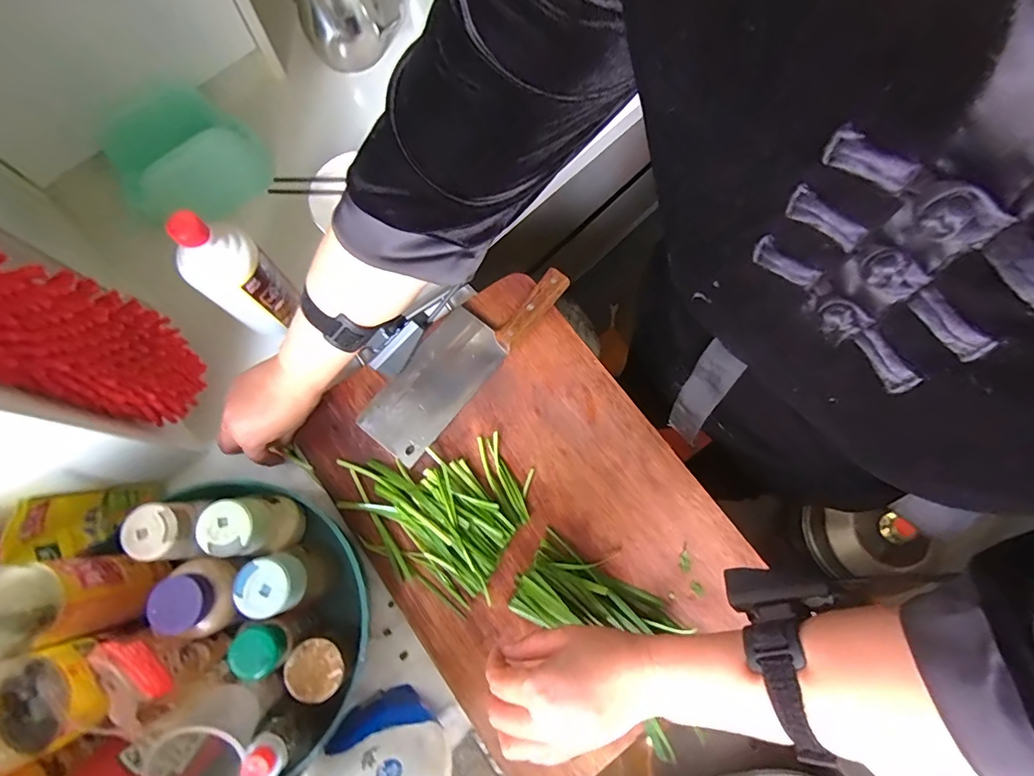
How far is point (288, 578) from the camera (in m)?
0.421
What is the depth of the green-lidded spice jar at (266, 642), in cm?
44.2
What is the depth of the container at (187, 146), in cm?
64.5
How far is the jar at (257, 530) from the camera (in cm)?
46.1
